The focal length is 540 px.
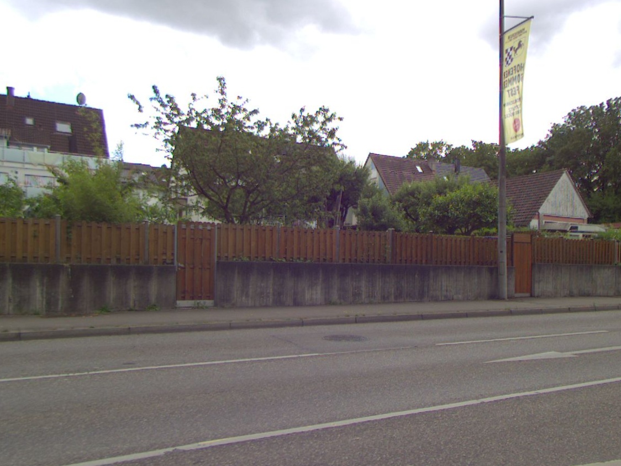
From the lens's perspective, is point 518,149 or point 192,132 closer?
point 192,132

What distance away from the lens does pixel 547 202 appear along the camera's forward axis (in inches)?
1747

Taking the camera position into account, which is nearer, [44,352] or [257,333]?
[44,352]

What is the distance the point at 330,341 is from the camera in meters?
8.98

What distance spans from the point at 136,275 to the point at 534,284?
45.8 ft

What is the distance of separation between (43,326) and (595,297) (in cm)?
1658

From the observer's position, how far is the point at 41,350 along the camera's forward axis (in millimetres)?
7842

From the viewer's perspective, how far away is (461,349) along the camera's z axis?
8.65m

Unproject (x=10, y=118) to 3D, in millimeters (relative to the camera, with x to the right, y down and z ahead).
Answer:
(-22596, -8281, 42302)

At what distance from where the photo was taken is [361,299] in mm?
15720

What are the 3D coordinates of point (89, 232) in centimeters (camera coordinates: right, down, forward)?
(-496, 0, 1245)

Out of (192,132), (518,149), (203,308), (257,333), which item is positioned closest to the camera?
(257,333)

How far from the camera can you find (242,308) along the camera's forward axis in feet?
41.8

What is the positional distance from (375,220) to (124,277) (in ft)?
36.2

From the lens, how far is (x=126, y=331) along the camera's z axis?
9728mm

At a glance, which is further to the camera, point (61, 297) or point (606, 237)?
point (606, 237)

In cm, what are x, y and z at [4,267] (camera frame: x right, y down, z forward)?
(-628, 69, 1140)

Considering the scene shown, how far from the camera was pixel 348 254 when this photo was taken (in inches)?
623

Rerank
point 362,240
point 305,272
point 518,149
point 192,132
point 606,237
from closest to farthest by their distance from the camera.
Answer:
1. point 305,272
2. point 362,240
3. point 192,132
4. point 606,237
5. point 518,149

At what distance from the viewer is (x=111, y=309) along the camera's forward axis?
40.1 feet

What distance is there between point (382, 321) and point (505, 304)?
4.73 metres

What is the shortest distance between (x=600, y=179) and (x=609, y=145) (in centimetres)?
433

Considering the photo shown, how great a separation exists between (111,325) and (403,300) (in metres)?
8.30
